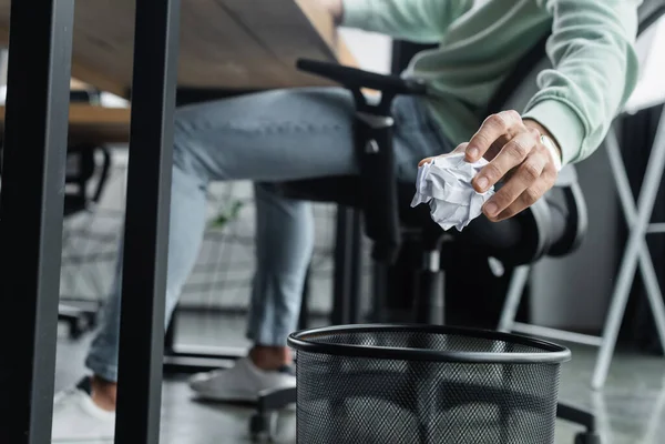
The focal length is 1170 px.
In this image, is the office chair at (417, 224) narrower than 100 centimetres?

Yes.

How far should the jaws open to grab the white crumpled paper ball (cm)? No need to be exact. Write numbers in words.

Eight centimetres.

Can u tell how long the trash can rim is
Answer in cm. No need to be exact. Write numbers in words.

Thirty centimetres.

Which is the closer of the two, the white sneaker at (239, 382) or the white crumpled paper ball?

The white crumpled paper ball.

